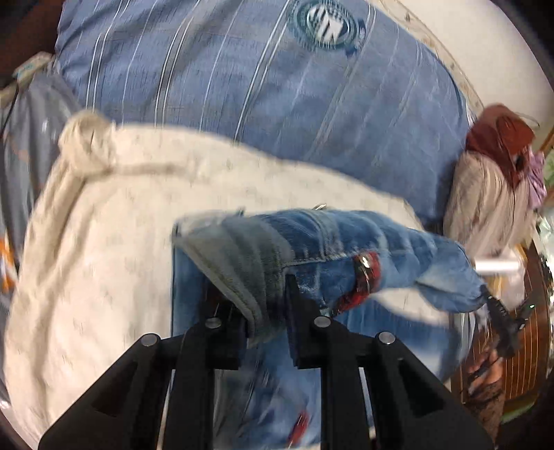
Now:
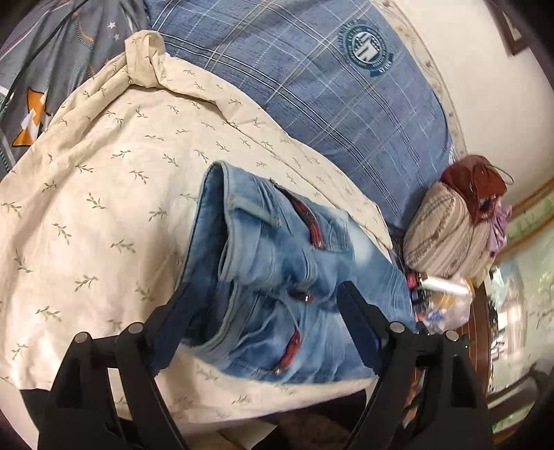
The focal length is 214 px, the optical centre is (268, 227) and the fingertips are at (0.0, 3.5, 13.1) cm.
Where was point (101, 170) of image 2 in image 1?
[78, 292]
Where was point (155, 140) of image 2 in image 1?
[118, 242]
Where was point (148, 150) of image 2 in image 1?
[113, 258]
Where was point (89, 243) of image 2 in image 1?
[89, 366]
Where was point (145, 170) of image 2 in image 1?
[115, 284]
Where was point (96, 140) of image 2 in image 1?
[62, 266]
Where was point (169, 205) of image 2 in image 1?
[143, 320]
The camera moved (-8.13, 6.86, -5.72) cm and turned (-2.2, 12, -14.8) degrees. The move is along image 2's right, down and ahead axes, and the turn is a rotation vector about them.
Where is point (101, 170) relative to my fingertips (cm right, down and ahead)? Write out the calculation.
Same point in image 1: (78, 292)
Lens distortion: too large to triangulate
Depth ≈ 16.9 cm
Right of the camera ≈ -17.5 cm
Down from the camera ≈ -6.1 cm
From the fingertips = (right, down, depth) − fingertips = (-17.5, -6.1, 16.9) − (0.0, 3.5, 13.1) = (-17.5, -9.6, 3.8) cm
Between the fingers? no
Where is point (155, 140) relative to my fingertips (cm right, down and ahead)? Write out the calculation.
Same point in image 1: (118, 242)
Lens distortion: too large to triangulate
Depth ≈ 22.7 cm
Right of the camera ≈ -14.2 cm
Down from the camera ≈ -11.1 cm
From the fingertips = (right, down, depth) − fingertips = (-14.2, -11.1, 22.7) − (0.0, 3.5, 13.1) = (-14.2, -14.6, 9.6) cm
Between the fingers? no
